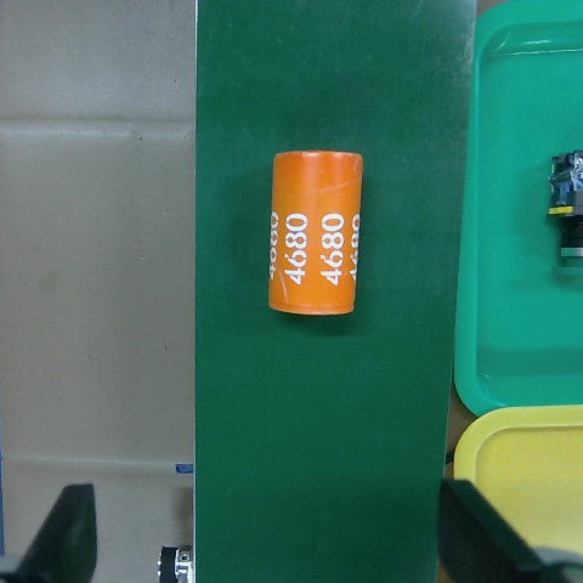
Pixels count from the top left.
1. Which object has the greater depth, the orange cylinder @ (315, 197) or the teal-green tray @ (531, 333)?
the teal-green tray
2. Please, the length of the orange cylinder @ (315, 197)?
approximately 3.3 inches
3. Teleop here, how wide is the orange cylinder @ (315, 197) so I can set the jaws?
approximately 1.8 inches
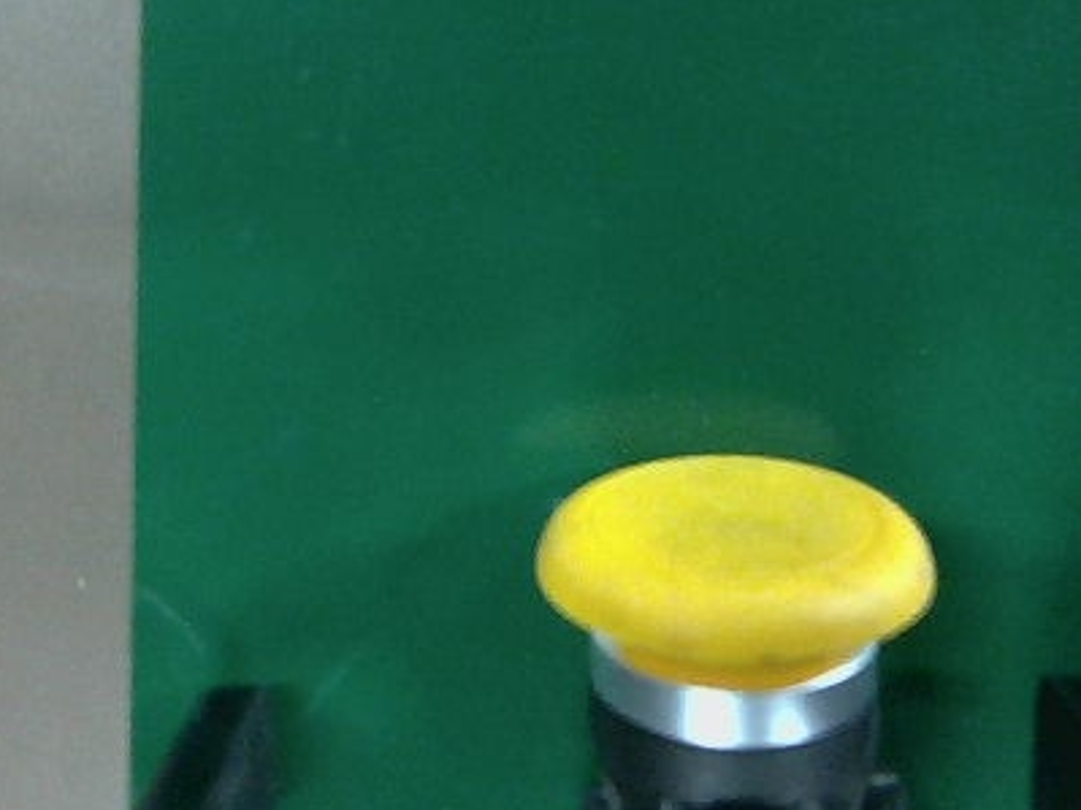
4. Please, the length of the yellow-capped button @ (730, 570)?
approximately 1.5 inches
